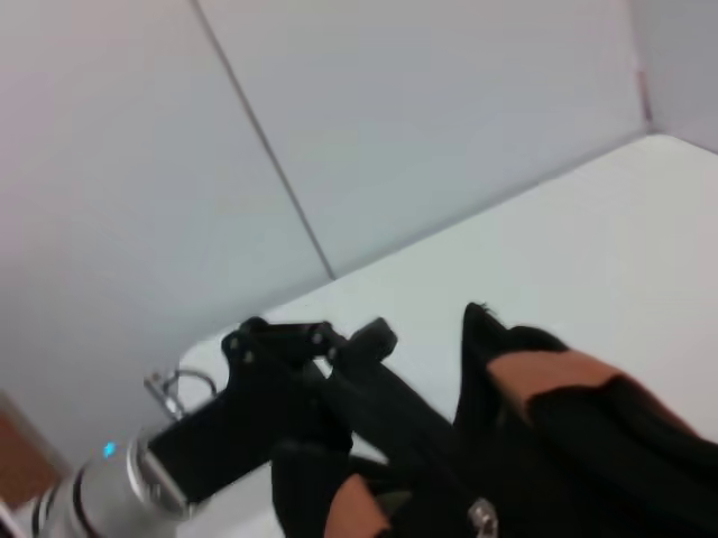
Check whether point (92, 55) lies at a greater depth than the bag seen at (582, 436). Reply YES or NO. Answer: YES
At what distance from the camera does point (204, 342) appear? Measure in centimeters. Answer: 74.4
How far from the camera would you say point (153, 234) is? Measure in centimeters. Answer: 71.2
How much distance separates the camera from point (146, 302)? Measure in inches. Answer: 29.4
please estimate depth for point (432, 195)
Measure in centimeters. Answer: 75.5
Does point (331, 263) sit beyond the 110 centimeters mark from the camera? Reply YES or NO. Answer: NO
